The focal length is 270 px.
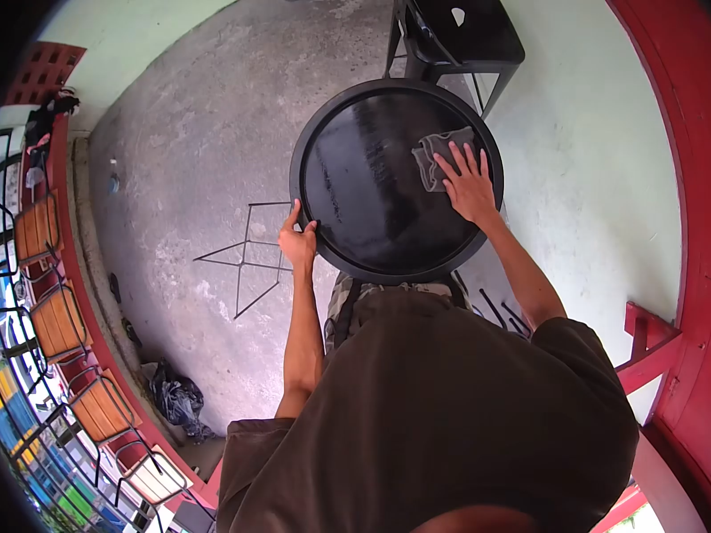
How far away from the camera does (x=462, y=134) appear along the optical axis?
0.513m

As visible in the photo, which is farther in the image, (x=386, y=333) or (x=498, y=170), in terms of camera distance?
(x=498, y=170)

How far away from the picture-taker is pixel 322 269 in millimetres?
1460

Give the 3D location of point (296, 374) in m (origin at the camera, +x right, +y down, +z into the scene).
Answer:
(-0.091, 0.161, 0.384)

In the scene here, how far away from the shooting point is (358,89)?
509 mm

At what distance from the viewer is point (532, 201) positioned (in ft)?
3.022

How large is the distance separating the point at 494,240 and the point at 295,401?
0.428 m

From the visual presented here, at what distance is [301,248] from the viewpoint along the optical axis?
52.4cm

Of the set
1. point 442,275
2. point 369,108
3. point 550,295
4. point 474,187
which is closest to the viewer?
point 550,295

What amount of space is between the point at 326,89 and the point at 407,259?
1.086m

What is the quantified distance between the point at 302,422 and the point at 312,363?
0.151m

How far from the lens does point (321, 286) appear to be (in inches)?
56.70

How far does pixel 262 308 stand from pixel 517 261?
1454 millimetres

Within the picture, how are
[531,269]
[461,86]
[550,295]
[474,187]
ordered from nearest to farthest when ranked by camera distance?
[550,295] → [531,269] → [474,187] → [461,86]

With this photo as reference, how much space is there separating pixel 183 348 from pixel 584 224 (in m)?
2.461

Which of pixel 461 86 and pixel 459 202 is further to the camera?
pixel 461 86

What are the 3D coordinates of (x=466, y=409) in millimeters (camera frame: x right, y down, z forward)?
(93, 122, 196)

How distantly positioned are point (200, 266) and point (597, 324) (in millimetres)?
2004

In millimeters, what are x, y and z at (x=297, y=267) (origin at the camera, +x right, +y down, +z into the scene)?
(-110, 2, 511)

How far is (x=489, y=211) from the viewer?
1.572 ft

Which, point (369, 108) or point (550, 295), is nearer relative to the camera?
point (550, 295)

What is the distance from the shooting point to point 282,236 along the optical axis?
54.2cm

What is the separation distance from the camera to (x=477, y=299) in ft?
4.189
